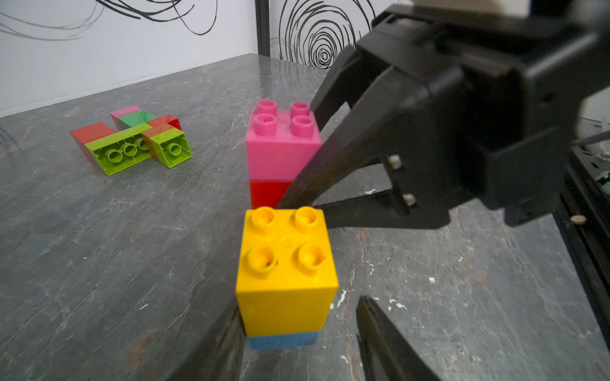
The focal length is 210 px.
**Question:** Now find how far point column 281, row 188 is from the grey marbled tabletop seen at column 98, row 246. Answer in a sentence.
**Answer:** The vector from the grey marbled tabletop seen at column 98, row 246 to point column 281, row 188 has a length of 182 mm.

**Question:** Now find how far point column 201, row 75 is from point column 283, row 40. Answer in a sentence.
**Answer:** The vector from point column 283, row 40 to point column 201, row 75 has a length of 319 mm.

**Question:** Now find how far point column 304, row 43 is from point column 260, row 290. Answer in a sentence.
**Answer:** The vector from point column 260, row 290 to point column 304, row 43 has a length of 746 mm.

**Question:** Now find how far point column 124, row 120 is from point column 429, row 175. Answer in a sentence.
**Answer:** The vector from point column 429, row 175 to point column 124, row 120 has a length of 341 mm.

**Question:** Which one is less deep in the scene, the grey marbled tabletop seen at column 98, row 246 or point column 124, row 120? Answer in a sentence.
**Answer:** Looking at the grey marbled tabletop seen at column 98, row 246 and point column 124, row 120, the camera sits closer to the grey marbled tabletop seen at column 98, row 246.

